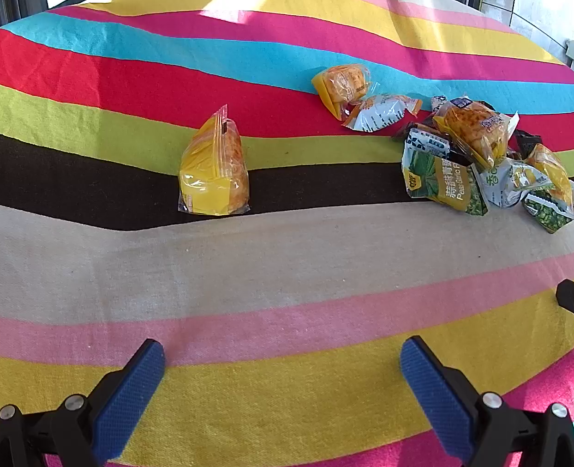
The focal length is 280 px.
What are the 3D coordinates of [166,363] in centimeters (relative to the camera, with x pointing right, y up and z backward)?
(-5.1, -5.4, -10.4)

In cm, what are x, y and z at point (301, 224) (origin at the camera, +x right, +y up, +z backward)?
(0.8, 0.5, -15.8)

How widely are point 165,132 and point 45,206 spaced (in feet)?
0.328

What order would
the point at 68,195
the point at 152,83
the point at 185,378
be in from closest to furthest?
the point at 185,378 < the point at 68,195 < the point at 152,83

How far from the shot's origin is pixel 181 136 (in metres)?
0.191

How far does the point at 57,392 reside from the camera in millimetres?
87

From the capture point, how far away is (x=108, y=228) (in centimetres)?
14.8

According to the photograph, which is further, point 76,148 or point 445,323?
point 76,148

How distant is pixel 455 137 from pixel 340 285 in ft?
0.539

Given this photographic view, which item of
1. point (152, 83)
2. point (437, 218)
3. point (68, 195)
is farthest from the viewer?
point (152, 83)

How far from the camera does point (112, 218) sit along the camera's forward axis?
15.0cm

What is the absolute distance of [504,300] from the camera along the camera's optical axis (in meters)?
0.123

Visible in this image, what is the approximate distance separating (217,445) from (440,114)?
275mm

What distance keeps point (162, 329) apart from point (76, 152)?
5.08 inches

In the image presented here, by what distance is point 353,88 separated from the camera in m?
0.234

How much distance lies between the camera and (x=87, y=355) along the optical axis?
0.102 m

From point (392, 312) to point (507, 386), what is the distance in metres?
0.075

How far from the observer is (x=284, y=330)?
11.6 cm

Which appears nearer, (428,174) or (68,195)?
(68,195)

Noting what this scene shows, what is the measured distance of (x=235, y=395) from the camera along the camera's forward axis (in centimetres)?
9.7

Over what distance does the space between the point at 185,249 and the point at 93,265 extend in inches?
2.26

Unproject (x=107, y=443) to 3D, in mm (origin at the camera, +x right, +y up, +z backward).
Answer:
(-49, -55, -49)

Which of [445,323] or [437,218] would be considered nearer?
[445,323]
